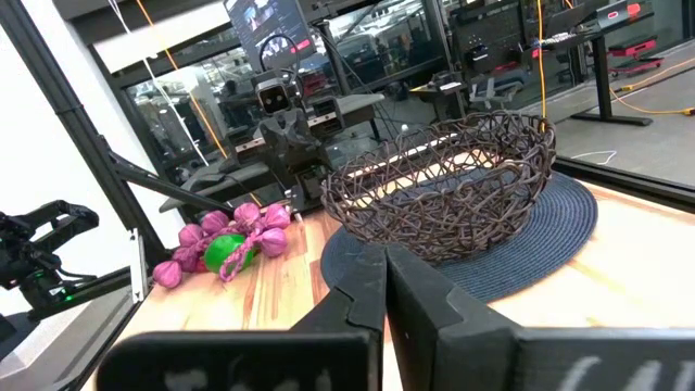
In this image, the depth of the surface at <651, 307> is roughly 277 mm.
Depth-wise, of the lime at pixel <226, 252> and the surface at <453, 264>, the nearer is the surface at <453, 264>.
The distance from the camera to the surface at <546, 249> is 381 mm.
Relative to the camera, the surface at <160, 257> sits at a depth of 731 mm.
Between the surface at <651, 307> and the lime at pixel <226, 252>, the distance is 540 mm.
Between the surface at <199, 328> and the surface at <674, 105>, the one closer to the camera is the surface at <199, 328>.
